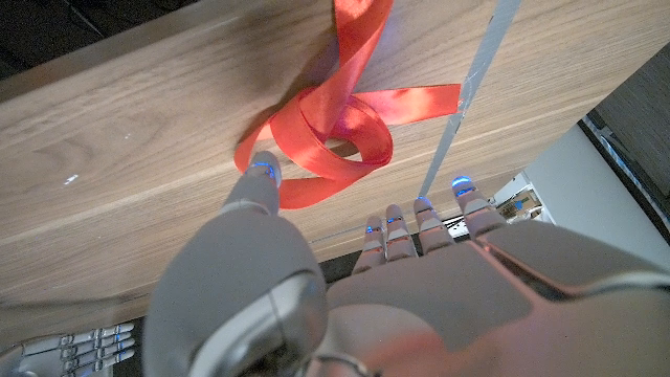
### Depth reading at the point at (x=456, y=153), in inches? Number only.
13.4

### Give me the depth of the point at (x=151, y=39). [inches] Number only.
5.2

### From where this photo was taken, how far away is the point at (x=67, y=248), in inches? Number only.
11.9

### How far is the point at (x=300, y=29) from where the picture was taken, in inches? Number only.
5.6

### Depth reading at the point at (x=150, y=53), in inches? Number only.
5.3

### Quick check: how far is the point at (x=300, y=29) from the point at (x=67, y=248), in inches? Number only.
15.6

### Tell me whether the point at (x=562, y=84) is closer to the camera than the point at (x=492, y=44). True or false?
False.

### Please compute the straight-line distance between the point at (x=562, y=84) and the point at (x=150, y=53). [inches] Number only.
15.0

